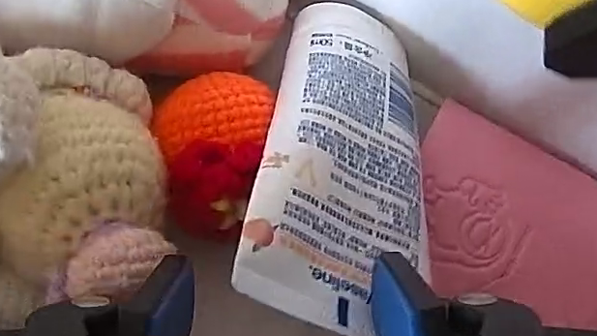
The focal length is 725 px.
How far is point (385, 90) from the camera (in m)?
0.190
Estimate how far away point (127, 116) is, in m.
0.172
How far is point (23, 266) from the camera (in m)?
0.147
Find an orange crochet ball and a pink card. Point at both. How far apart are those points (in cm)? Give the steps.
Orange crochet ball: at (213, 111), depth ~ 18.4 cm
Pink card: at (556, 218), depth ~ 20.0 cm
Offset in the image plane ~ 10.3 cm
Depth offset = 20.0 - 18.4 = 1.6 cm
Total distance = sqrt(offset in the image plane**2 + depth offset**2) = sqrt(10.3**2 + 1.6**2) = 10.4 cm
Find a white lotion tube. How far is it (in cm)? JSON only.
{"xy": [343, 160], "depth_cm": 16.6}
